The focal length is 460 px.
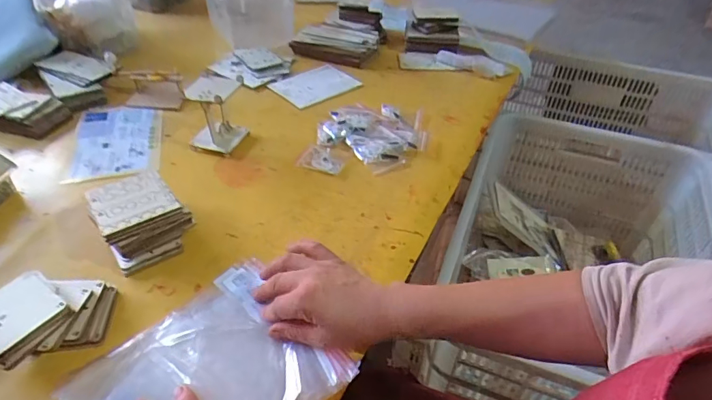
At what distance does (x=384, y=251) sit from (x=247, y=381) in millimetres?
222

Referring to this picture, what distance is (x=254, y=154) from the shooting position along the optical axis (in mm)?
728

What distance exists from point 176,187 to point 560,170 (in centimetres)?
82.1

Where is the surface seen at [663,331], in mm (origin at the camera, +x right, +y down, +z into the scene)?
(221, 94, 329)

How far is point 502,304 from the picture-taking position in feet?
1.371

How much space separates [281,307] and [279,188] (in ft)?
0.804

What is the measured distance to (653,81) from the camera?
4.301 ft

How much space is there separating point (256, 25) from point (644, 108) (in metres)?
1.094

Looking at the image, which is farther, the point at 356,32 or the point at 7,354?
the point at 356,32

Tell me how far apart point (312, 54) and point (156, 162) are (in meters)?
0.463

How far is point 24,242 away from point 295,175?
14.08 inches

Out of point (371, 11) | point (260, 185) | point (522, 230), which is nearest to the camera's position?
point (260, 185)

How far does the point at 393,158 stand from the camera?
71.0 centimetres

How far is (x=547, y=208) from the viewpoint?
1.072 m

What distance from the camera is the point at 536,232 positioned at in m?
0.969

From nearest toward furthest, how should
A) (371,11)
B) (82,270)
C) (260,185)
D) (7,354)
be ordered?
(7,354)
(82,270)
(260,185)
(371,11)

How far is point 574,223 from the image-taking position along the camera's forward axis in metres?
1.064

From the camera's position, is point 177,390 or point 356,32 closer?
point 177,390

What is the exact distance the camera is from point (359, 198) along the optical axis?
639 millimetres

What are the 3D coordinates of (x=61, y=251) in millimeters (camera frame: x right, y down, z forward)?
(-367, 64, 564)

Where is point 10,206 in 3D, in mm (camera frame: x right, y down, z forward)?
(-473, 8, 619)

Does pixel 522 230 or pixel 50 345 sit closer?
pixel 50 345

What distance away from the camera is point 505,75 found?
932 millimetres
